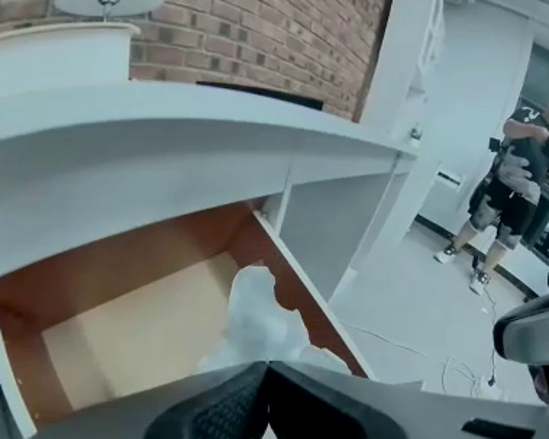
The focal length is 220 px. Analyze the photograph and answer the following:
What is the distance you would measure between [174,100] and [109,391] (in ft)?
0.875

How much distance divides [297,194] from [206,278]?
0.655m

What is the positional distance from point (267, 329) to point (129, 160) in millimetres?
125

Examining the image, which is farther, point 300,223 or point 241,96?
point 300,223

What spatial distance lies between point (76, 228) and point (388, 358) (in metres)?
1.081

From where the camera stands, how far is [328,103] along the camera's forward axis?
1229 millimetres

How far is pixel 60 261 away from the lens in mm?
130

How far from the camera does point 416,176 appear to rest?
1327mm

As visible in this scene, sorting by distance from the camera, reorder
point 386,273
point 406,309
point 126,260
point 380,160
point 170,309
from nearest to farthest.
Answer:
1. point 126,260
2. point 170,309
3. point 380,160
4. point 406,309
5. point 386,273

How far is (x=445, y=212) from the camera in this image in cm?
221.0

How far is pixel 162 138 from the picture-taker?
12.2 cm

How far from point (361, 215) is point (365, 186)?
0.098 metres

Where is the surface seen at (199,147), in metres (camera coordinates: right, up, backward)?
(-0.051, 0.051, -0.146)

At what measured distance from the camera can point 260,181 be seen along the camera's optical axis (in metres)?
0.219

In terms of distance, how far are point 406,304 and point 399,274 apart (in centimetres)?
27.9

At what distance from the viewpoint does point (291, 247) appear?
96.7 cm

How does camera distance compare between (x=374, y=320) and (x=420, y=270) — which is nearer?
(x=374, y=320)

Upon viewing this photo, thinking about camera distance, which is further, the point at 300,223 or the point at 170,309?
the point at 300,223

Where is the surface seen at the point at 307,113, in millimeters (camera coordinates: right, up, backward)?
(21, 66, -134)

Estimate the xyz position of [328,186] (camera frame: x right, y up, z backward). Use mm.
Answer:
(193, 123, -793)

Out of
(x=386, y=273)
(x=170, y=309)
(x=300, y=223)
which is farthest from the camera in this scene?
(x=386, y=273)

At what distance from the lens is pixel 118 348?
0.180 meters

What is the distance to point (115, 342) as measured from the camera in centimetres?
18.3
